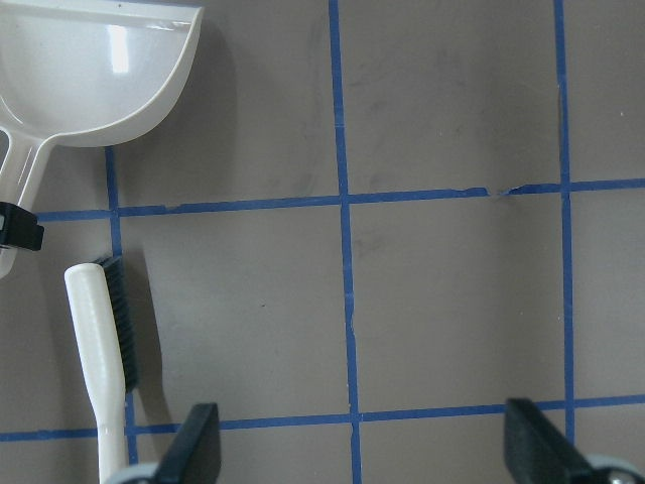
How far from the surface at (601, 80) is the surface at (141, 124)? Approx. 47.5 cm
how far apart the surface at (342, 292) and the surface at (349, 336) Approx. 4.8 cm
How far is the surface at (587, 200) from me, looking through this camera? Approx. 49.8 cm
